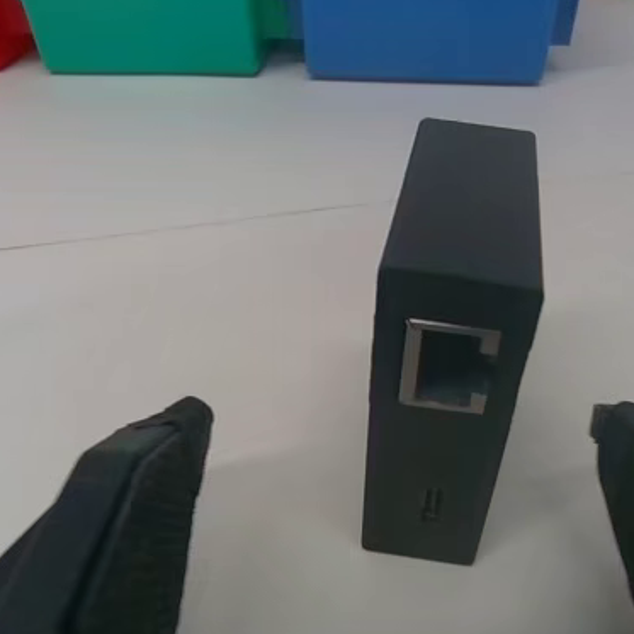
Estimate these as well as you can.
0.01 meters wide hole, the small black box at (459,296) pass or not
no
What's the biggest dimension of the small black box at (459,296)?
0.079 meters
